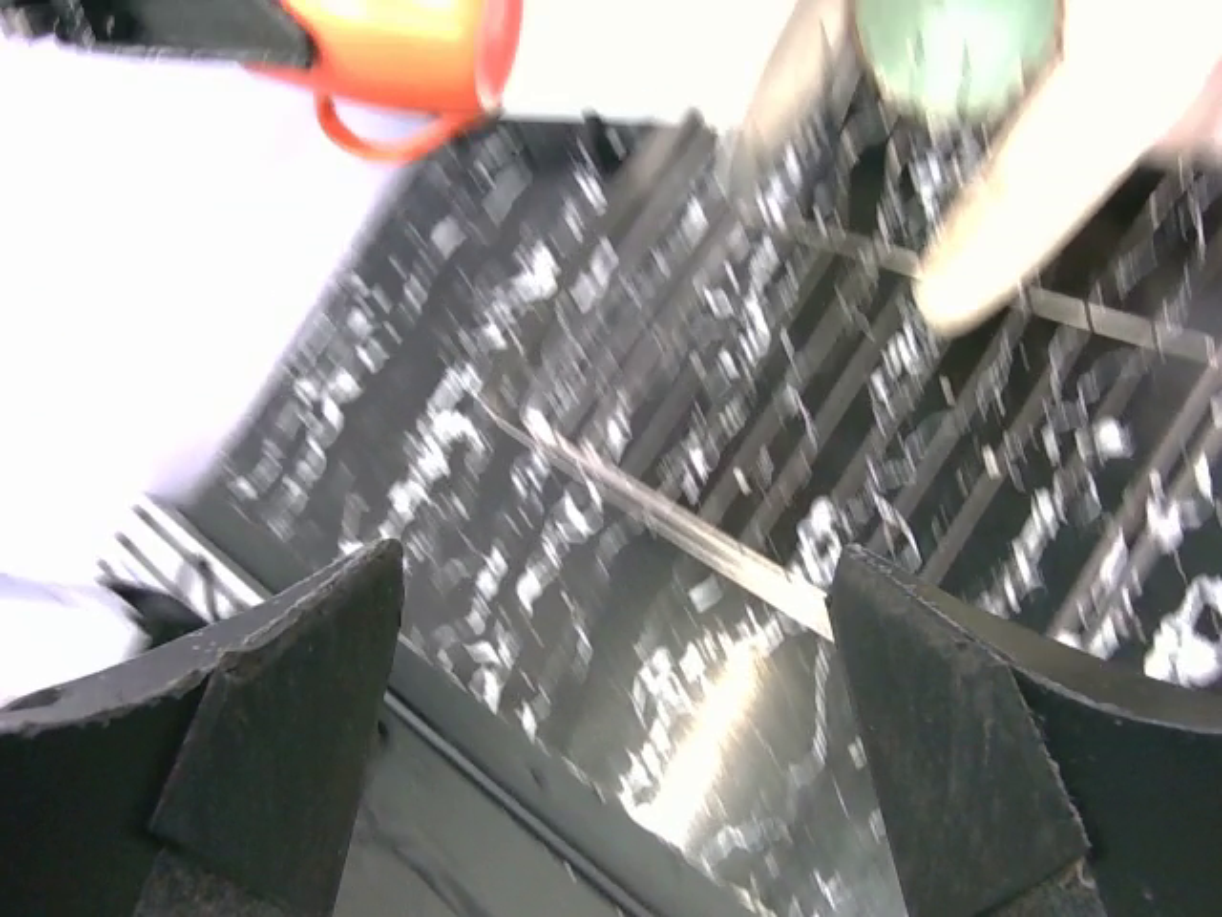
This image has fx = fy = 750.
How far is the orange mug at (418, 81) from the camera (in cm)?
29.1
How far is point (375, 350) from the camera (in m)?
0.644
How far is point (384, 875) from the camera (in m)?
0.452
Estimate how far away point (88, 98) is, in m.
0.574
